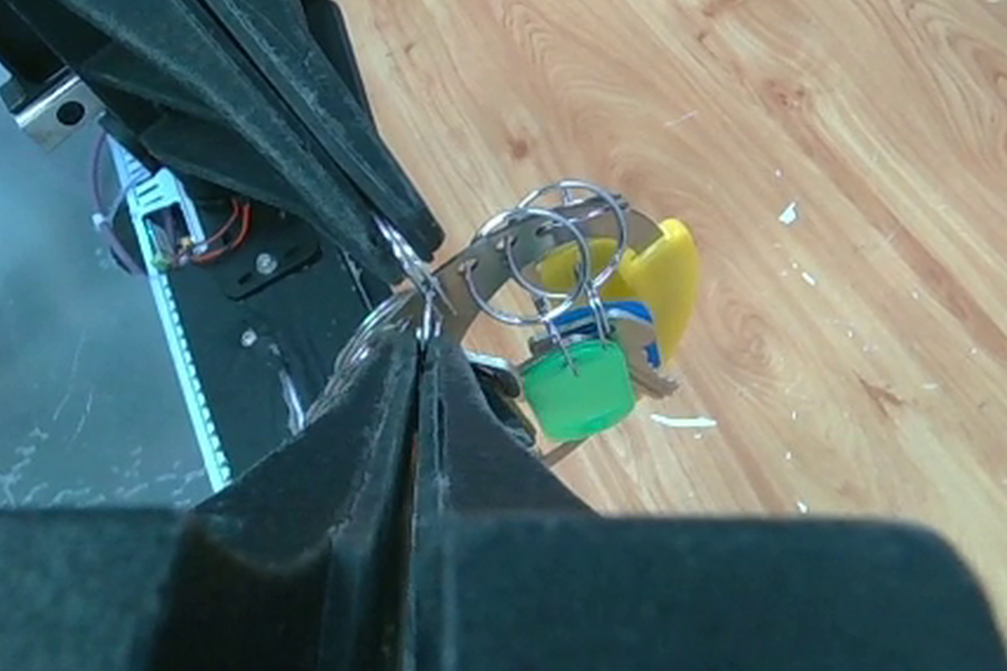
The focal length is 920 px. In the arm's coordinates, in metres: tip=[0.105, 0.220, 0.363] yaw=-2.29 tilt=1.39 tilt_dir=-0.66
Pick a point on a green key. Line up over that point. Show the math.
Green key: pixel (579, 392)
Spot straight below the gripper: (639, 625)
Error right in the picture ≈ 0.021 m, ignoring height (the point only appears left of the landing spot because of the viewpoint)
Error up in the picture ≈ 0.005 m
Picture right, in the arm's axes = (cos(yaw), sin(yaw)) = (cos(-2.29), sin(-2.29)) = (-0.659, -0.752)
Picture up, in the arm's axes = (-sin(yaw), cos(yaw)) = (0.752, -0.659)
Move = error right · picture right + error up · picture up = 0.021 · (-0.659, -0.752) + 0.005 · (0.752, -0.659) = (-0.010, -0.019) m
New position = tip + move = (0.105, 0.220) + (-0.010, -0.019) = (0.095, 0.201) m
Distance to move = √((-0.010)² + (-0.019)²) = 0.021 m
Lined up before the move (within 0.02 m)? 0.021 ≥ 0.02, so no
